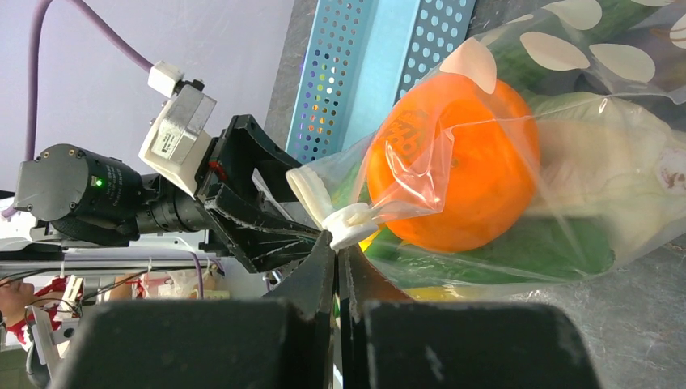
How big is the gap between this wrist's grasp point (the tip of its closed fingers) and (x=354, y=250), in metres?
0.03

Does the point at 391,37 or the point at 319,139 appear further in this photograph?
the point at 319,139

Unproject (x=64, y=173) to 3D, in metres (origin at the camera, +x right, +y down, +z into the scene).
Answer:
(-0.194, -0.015, 0.242)

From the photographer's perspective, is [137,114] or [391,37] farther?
[137,114]

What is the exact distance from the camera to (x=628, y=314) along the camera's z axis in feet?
0.79

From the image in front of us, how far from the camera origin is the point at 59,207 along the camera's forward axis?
238 mm

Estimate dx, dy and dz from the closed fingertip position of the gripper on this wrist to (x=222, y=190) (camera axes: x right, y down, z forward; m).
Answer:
(-0.083, -0.020, 0.101)

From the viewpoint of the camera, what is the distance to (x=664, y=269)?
22.6 cm

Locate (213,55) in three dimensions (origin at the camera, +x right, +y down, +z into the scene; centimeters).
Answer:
(-28.4, -31.0, 77.0)

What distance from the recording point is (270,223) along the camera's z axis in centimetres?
27.3

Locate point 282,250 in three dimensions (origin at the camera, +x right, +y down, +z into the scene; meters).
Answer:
(-0.051, 0.047, 0.307)

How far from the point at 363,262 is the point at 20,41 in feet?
2.69

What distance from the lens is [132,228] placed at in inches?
11.36

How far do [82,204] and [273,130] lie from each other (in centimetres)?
54.5

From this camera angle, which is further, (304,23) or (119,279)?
(119,279)

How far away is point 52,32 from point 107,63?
0.09 metres

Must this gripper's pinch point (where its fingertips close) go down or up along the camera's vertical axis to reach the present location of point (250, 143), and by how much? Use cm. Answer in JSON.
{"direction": "up", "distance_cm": 6.3}

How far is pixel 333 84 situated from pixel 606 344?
1.407 ft

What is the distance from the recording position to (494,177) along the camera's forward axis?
0.15 m

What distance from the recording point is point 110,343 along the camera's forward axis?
1.25 inches

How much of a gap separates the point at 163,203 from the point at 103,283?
2.334 ft

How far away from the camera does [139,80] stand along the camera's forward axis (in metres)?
0.72

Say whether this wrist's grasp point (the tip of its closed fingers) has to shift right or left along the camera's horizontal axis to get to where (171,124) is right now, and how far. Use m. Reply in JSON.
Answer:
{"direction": "left", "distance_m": 0.107}

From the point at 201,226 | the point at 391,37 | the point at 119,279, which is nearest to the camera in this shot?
the point at 201,226

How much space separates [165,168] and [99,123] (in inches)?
24.95

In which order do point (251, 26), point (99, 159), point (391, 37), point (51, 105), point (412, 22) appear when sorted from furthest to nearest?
1. point (251, 26)
2. point (51, 105)
3. point (391, 37)
4. point (412, 22)
5. point (99, 159)

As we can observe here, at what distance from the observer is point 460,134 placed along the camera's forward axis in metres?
0.15
